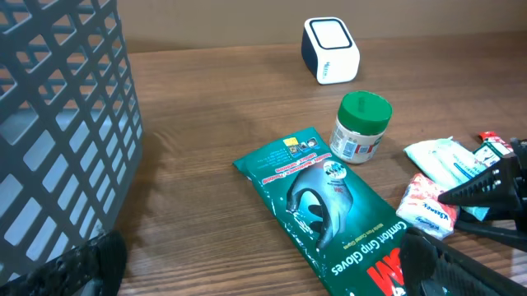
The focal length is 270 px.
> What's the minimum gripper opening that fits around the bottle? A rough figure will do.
About 0.06 metres
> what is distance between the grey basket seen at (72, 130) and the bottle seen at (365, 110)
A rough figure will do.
About 0.31 metres
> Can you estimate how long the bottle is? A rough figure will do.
About 0.10 metres
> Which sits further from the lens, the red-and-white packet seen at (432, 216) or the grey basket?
The red-and-white packet
